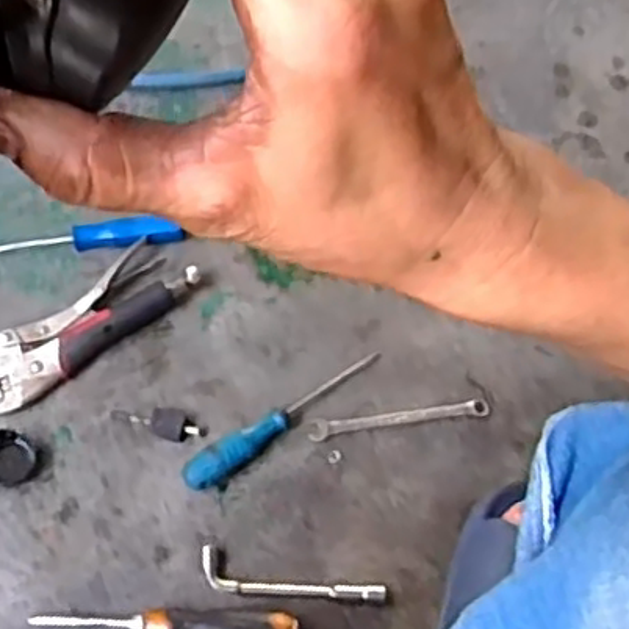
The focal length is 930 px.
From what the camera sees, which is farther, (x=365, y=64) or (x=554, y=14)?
(x=554, y=14)

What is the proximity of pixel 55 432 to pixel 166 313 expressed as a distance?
138 millimetres

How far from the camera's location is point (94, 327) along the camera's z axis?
784 millimetres

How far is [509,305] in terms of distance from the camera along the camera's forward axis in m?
0.257

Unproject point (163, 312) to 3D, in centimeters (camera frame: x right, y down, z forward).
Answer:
(-13.1, -0.2, 81.4)

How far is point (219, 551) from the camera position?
2.376ft

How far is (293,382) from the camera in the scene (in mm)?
796

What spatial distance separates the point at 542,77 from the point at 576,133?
0.081 metres

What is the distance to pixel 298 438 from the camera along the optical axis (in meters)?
0.773

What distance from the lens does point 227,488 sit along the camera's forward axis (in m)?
0.753

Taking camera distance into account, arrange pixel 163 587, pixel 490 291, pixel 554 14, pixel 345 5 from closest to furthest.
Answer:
pixel 345 5, pixel 490 291, pixel 163 587, pixel 554 14

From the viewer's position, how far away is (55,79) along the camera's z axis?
209 mm

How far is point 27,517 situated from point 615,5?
79.7 cm

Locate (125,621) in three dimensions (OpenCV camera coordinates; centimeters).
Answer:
(-14.1, 23.0, 69.4)

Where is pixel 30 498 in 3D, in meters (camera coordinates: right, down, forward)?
(-0.225, 0.146, 0.739)

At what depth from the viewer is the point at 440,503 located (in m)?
0.763

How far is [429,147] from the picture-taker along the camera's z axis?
0.230 metres

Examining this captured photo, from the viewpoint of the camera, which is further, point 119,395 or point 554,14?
point 554,14

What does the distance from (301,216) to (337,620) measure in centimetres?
54.7

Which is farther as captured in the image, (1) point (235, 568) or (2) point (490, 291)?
(1) point (235, 568)

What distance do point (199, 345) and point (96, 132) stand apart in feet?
1.977

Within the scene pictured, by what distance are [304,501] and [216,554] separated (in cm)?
8.4

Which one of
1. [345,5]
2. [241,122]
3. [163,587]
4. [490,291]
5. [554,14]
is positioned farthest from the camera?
[554,14]
